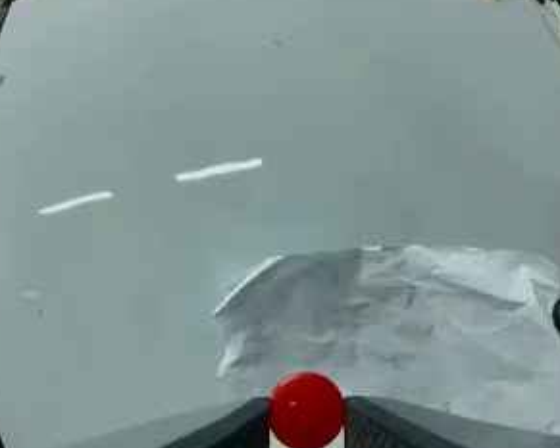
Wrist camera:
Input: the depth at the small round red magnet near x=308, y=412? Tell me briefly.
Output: Approximately 9.0cm.
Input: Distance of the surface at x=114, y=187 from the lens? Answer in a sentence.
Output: The depth is 28.1cm.
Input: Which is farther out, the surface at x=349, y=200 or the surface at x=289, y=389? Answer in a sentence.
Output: The surface at x=349, y=200, it's more distant.
